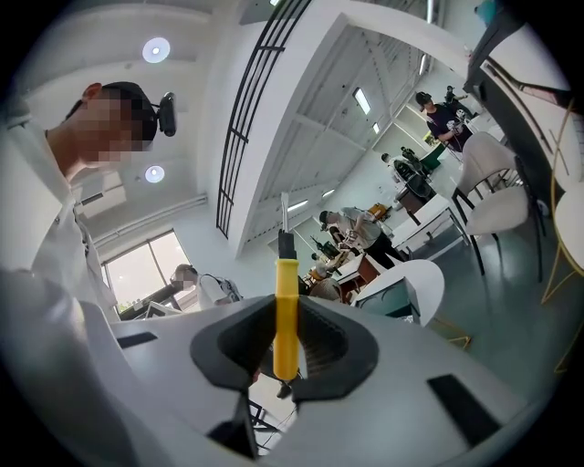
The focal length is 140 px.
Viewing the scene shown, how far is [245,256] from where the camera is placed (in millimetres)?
4251

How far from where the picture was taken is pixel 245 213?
2728mm

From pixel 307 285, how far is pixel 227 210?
335.6cm

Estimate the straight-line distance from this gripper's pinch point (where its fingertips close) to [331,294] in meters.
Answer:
1.59

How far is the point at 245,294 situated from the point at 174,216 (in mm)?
3590

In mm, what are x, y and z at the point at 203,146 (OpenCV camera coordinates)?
(-2340, -2236, 3041)

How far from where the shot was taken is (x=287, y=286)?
0.10m

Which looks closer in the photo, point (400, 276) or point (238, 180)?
point (400, 276)

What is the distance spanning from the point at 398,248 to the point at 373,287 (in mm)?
862

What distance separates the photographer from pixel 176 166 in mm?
3008

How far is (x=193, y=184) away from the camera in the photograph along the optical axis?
389.0 cm

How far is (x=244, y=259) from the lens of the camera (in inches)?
164.64

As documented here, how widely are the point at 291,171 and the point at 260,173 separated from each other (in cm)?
120.0

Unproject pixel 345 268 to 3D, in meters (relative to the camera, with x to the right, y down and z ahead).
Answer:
(0.859, 0.625, 1.984)

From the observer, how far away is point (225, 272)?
3.78 metres

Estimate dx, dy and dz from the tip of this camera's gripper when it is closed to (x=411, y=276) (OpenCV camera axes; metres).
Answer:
(0.553, 0.164, 0.366)

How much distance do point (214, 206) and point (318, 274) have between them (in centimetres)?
394.2

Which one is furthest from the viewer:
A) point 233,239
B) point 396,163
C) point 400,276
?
point 233,239

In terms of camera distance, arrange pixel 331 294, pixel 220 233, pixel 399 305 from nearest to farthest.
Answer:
pixel 399 305 → pixel 331 294 → pixel 220 233

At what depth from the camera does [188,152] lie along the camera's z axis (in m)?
2.97

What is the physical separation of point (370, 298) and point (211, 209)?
512.8 cm

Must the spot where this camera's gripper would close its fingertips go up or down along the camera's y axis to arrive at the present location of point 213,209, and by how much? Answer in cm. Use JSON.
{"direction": "up", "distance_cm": 69.0}

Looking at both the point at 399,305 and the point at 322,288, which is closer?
the point at 399,305

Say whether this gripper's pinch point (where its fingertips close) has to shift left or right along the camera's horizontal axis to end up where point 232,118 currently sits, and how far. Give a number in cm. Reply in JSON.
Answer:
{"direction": "left", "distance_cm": 103.3}

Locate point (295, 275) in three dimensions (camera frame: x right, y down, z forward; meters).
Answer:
(0.004, 0.036, 0.101)

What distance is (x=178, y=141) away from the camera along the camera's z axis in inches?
99.59

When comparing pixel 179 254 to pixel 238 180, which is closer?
pixel 238 180
